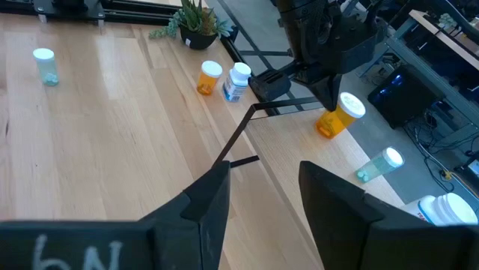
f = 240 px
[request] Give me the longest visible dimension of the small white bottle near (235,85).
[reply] 9.1 cm
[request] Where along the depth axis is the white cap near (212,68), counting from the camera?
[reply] 52.1 cm
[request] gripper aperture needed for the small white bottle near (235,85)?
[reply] 4.9 cm
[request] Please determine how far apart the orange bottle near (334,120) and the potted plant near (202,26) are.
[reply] 39.7 cm
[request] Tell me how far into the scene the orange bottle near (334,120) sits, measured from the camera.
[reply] 37.4 cm
